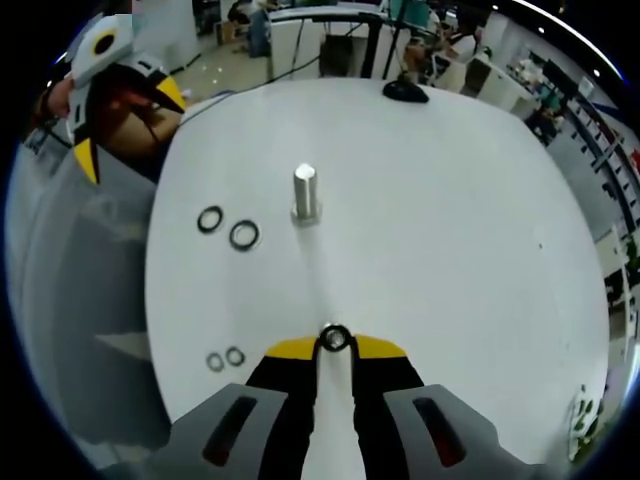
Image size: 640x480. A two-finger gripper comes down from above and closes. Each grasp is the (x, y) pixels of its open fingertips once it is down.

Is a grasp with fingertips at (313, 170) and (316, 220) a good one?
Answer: Yes

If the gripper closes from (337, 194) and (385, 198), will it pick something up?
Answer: No

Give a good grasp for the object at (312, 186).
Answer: [[278, 193], [333, 193]]

